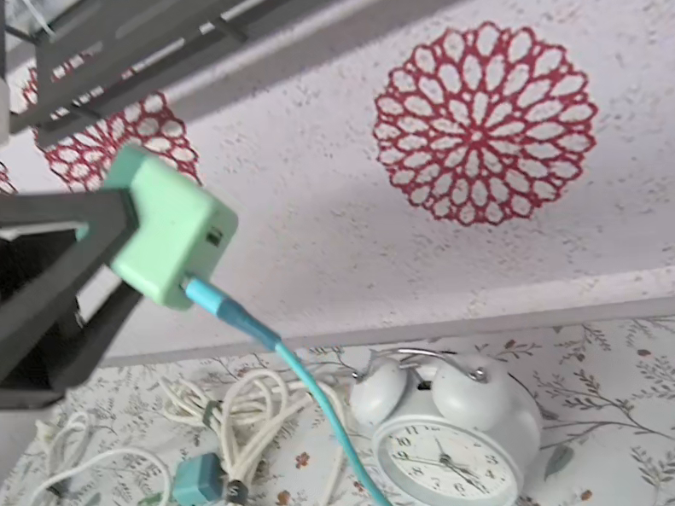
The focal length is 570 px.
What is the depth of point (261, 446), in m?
0.555
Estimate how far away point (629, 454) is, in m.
0.407
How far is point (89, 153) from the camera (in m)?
0.641
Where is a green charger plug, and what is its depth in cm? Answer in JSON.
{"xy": [181, 239], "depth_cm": 19.4}
